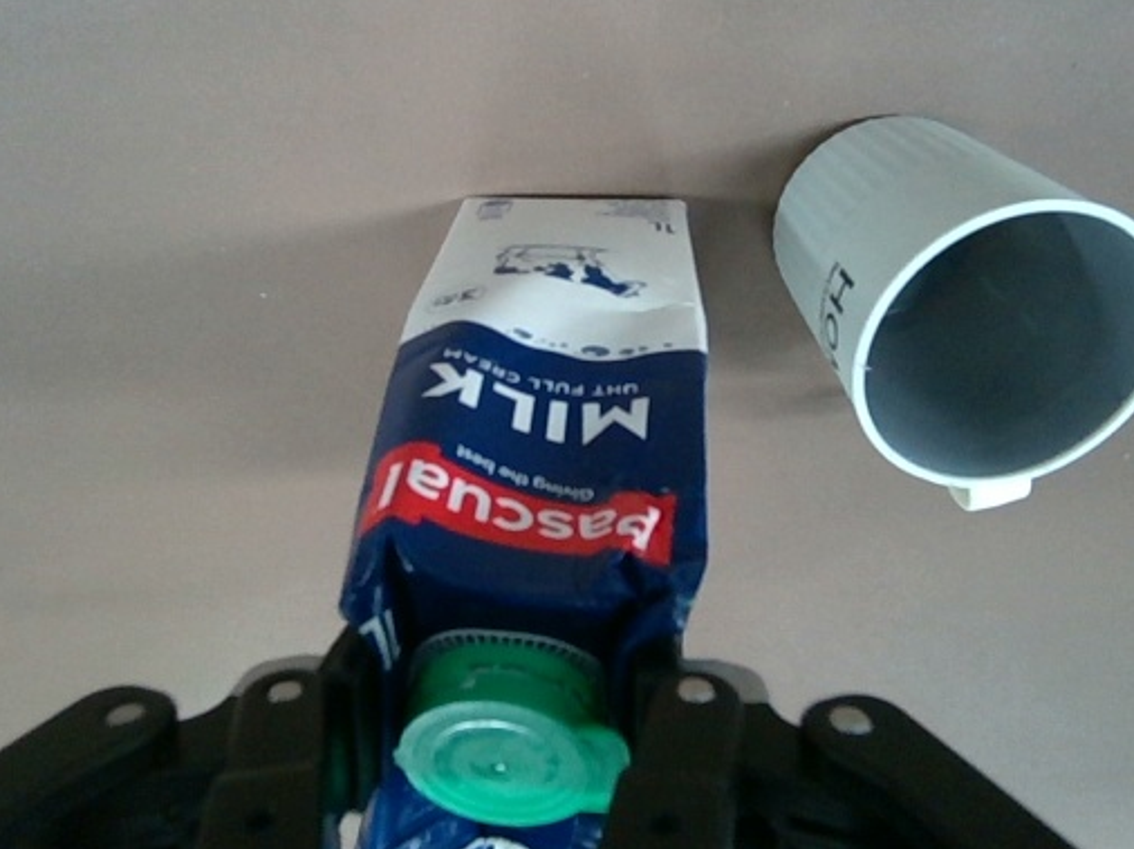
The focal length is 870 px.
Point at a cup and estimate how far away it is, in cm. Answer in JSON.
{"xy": [991, 314], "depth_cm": 26.8}
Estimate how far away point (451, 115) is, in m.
0.275
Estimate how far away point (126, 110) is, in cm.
27.0
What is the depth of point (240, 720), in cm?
10.7
